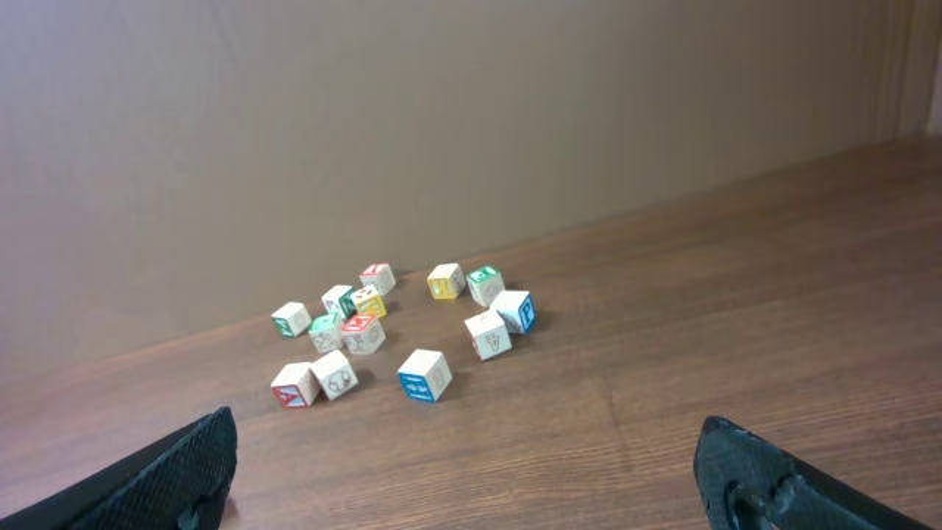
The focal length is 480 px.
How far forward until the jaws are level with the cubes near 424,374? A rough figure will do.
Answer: 9 inches
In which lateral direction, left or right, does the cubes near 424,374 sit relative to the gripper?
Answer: left
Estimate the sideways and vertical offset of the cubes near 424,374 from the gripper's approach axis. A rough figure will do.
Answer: left: 1 inch, then down: 7 inches
